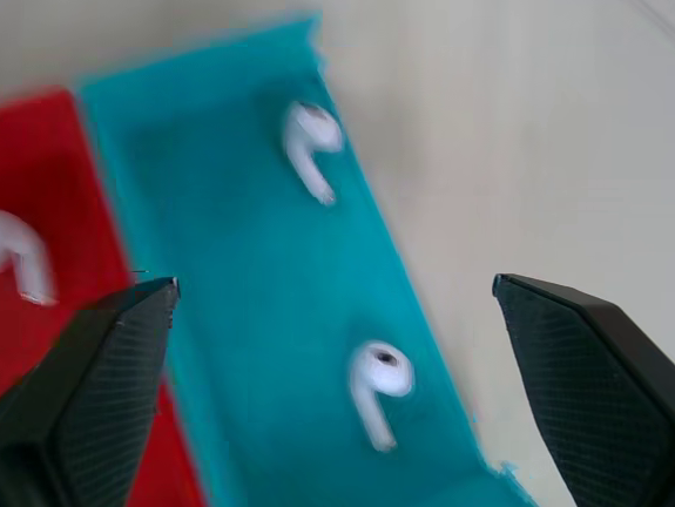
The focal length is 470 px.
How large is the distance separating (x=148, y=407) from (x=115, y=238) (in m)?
0.109

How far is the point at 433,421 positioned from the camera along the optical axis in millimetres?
173

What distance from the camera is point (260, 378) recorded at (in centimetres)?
17.2

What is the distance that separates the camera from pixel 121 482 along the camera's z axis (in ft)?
0.232

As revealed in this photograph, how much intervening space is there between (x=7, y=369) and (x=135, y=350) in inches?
5.08

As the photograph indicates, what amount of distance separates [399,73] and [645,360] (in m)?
0.167

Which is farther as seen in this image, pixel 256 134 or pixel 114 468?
pixel 256 134

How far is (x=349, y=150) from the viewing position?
194 mm

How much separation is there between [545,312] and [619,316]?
1.3 cm

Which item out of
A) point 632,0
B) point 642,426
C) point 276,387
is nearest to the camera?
point 642,426

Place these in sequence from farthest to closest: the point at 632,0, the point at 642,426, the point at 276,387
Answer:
1. the point at 632,0
2. the point at 276,387
3. the point at 642,426

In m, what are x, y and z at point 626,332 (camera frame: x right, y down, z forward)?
(0.044, 0.012, 0.072)

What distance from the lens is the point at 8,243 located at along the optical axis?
0.164 metres

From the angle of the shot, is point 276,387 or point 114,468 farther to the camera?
point 276,387

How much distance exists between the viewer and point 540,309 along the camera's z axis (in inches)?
3.44

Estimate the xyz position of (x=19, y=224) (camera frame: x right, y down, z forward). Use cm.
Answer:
(-11.9, -1.1, 16.7)

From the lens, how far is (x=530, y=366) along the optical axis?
92mm

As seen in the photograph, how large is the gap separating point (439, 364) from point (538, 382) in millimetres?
90

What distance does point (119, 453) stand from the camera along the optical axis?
7.0cm

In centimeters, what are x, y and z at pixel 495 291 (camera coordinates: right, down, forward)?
(3.6, 0.9, 10.8)

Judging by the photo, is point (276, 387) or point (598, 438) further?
point (276, 387)

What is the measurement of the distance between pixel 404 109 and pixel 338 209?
54 millimetres

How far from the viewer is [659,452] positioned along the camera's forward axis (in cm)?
6.0
